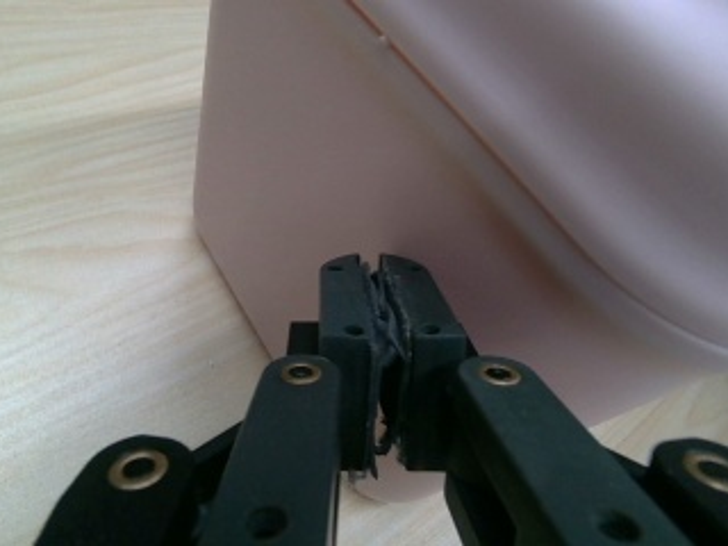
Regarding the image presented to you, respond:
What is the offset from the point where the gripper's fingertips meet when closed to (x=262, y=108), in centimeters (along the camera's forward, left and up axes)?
(1.6, 2.9, 5.0)

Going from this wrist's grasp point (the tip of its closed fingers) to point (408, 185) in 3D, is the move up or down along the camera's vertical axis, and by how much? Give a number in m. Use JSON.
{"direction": "up", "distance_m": 0.023}

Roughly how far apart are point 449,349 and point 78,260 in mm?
159

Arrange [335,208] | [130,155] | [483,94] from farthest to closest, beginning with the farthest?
[130,155]
[335,208]
[483,94]

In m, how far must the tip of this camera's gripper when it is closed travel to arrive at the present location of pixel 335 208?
0.024

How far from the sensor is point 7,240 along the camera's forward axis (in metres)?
0.173

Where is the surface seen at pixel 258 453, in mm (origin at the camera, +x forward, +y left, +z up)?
(56, 12, -21)

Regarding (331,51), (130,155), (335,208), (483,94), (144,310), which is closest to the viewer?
(483,94)

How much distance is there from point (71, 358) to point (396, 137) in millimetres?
135

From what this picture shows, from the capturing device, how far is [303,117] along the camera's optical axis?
0.367ft

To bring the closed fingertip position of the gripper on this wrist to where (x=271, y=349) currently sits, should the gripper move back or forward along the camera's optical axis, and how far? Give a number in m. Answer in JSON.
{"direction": "forward", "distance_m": 0.067}

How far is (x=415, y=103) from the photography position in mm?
85

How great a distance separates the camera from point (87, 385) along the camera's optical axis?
155 mm

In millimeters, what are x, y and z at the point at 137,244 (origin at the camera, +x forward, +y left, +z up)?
(191, 91, 11)

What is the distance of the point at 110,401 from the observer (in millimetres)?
155

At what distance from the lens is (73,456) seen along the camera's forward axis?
0.467ft

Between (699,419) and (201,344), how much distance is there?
0.226 meters

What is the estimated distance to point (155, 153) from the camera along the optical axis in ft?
0.730

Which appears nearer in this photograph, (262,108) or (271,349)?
(262,108)

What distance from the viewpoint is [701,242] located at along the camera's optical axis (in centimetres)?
6.7

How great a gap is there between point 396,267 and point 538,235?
2.9cm

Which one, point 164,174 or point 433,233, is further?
point 164,174

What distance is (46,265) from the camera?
0.173 meters

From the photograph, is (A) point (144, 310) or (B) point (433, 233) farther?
(A) point (144, 310)

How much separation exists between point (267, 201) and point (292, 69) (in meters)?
0.051

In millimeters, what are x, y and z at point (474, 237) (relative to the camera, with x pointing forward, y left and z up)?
(86, -19, 6)

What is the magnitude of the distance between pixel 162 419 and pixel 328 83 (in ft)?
0.395
